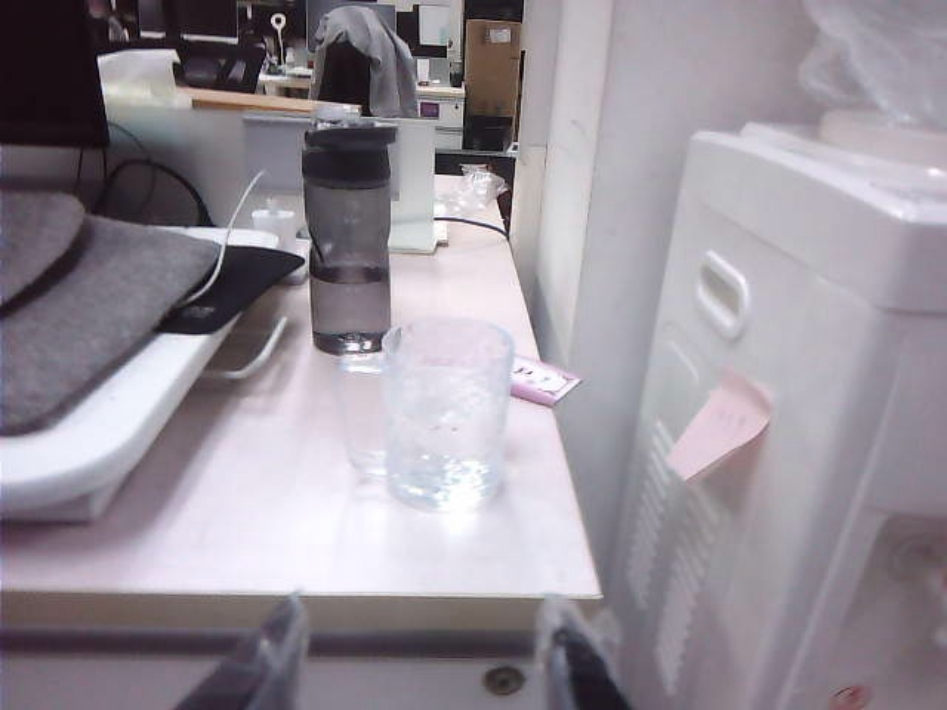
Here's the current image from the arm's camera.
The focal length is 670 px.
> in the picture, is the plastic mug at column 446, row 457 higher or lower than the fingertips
Higher.
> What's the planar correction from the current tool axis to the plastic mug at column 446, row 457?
Left by 1.5 centimetres, down by 15.0 centimetres.
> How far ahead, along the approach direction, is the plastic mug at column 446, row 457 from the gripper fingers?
About 23.4 centimetres.
